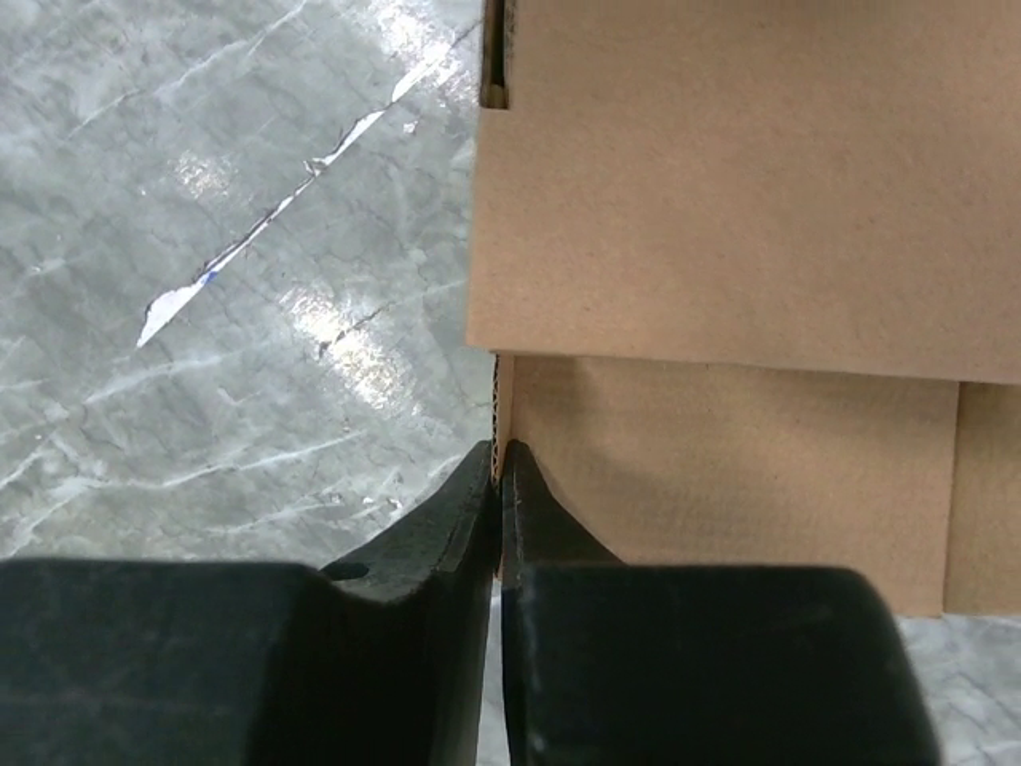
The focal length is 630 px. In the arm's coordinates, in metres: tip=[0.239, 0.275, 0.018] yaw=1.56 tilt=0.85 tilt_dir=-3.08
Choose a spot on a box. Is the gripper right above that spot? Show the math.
Box: at (745, 243)
Spot straight below the gripper: (504, 452)
Error right in the picture ≈ 0.043 m
Error up in the picture ≈ 0.039 m
Picture right, in the arm's axes = (cos(yaw), sin(yaw)) = (cos(1.56), sin(1.56)) = (0.011, 1.000)
Picture up, in the arm's axes = (-sin(yaw), cos(yaw)) = (-1.000, 0.011)
Move = error right × picture right + error up × picture up = 0.043 × (0.011, 1.000) + 0.039 × (-1.000, 0.011) = (-0.039, 0.043) m
Target = tip + move = (0.239, 0.275) + (-0.039, 0.043) = (0.200, 0.318) m
Length of the move = √((-0.039)² + 0.043²) = 0.058 m
Lined up (within 0.02 m)? 0.058 ≥ 0.02, so no
